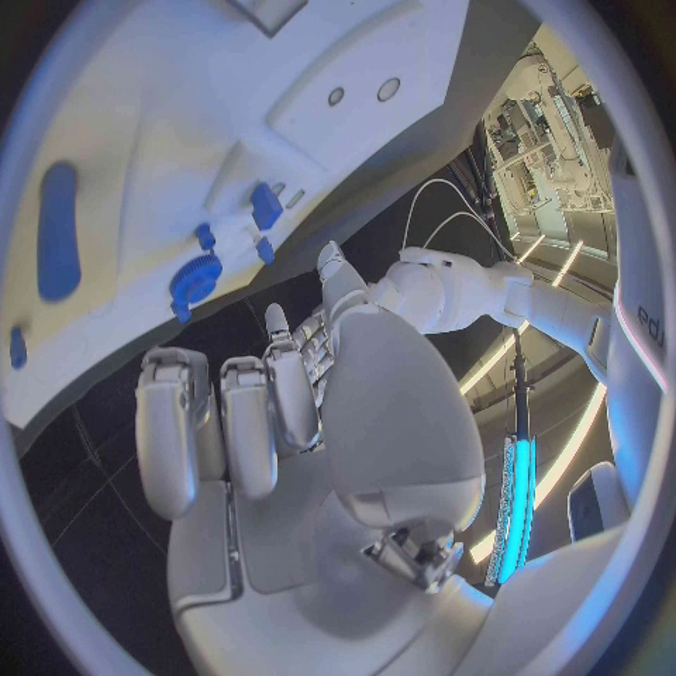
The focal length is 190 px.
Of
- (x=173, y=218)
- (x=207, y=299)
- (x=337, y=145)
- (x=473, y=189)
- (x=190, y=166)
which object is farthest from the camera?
(x=473, y=189)

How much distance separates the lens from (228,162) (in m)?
0.09

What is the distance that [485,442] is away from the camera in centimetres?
210.7

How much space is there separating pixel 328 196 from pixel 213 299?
22.7cm

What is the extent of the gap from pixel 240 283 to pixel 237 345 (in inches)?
23.88

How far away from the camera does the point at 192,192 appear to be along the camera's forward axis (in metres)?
0.09

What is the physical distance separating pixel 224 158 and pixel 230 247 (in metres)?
0.11

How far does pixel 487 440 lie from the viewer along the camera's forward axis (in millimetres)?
2098

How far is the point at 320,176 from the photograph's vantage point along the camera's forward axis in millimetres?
172

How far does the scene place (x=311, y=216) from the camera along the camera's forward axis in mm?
273

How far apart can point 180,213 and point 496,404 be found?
366.9 cm

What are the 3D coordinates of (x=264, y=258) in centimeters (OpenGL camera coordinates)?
(-8.9, 8.5, -23.6)

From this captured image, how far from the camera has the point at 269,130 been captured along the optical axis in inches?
3.42

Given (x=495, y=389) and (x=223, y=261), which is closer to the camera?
(x=223, y=261)

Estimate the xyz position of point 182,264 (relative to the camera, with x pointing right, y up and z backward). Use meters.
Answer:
(-0.140, 0.056, -0.141)

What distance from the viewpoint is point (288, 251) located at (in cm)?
35.5

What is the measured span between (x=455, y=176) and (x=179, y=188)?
0.75m

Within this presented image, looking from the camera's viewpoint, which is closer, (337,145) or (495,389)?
(337,145)

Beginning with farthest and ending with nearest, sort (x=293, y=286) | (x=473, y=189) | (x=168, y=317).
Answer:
1. (x=293, y=286)
2. (x=473, y=189)
3. (x=168, y=317)

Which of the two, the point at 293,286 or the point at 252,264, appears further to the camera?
the point at 293,286

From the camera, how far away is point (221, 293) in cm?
28.9

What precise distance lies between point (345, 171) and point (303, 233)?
13.6 cm

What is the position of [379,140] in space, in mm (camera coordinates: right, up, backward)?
(55, 179, -166)
